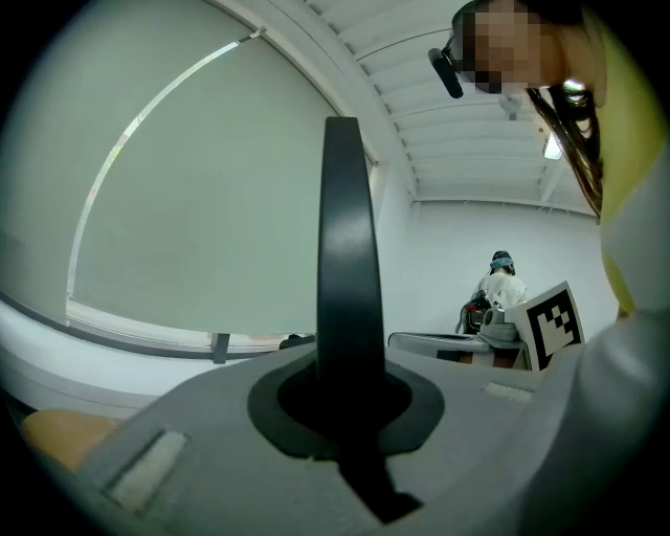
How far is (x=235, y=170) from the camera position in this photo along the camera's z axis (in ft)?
2.097

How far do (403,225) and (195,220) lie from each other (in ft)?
7.151

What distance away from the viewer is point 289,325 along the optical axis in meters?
1.047

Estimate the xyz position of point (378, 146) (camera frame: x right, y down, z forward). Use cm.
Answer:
(44.7, -126.8, 140.5)

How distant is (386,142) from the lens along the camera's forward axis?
1370 millimetres

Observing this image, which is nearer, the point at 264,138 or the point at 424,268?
the point at 264,138

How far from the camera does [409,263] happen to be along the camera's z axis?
210.0cm

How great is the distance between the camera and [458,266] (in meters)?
1.750

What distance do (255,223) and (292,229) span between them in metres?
0.242

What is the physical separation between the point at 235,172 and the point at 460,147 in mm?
2171

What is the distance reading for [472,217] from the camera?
174.2cm

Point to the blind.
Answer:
[188,230]

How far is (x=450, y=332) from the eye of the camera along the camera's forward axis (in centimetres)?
161.7

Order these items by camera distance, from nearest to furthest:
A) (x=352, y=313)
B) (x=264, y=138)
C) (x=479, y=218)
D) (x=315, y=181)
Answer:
(x=352, y=313) → (x=264, y=138) → (x=315, y=181) → (x=479, y=218)

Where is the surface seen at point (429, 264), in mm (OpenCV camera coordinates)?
(1264, -23, 1954)

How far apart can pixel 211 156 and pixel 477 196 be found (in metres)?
2.828

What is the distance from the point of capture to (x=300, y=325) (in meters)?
1.131

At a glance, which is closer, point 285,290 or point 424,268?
point 285,290
